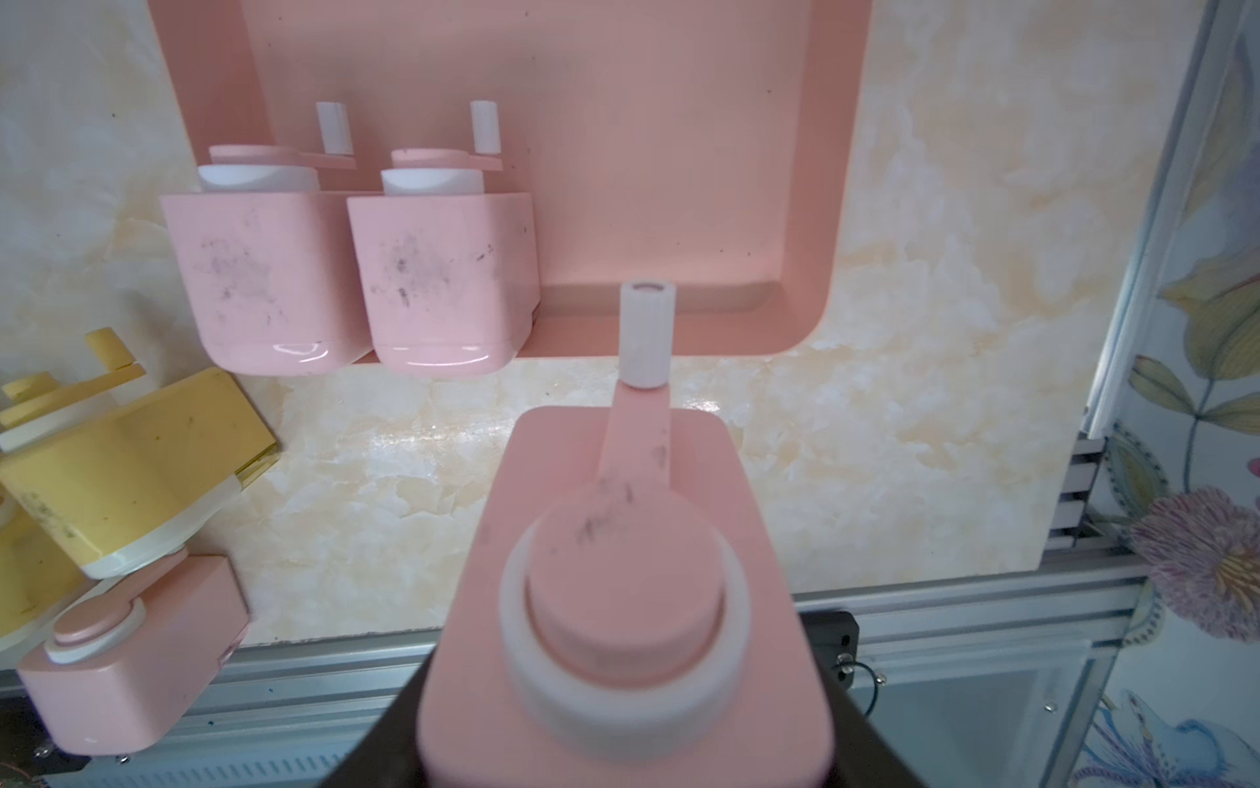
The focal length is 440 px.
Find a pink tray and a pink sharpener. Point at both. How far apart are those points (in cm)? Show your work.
Pink tray: pixel (676, 110), depth ≈ 21.1 cm
Pink sharpener: pixel (133, 652), depth ≈ 23.6 cm
Gap in the image plane ≈ 38.6 cm
Depth gap = 23.6 - 21.1 = 2.5 cm
Straight-line distance = √(gap in the image plane² + depth gap²) = √(38.6² + 2.5²) = 38.7 cm
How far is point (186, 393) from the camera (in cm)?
22.4
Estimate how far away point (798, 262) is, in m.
0.224
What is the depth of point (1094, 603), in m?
0.330
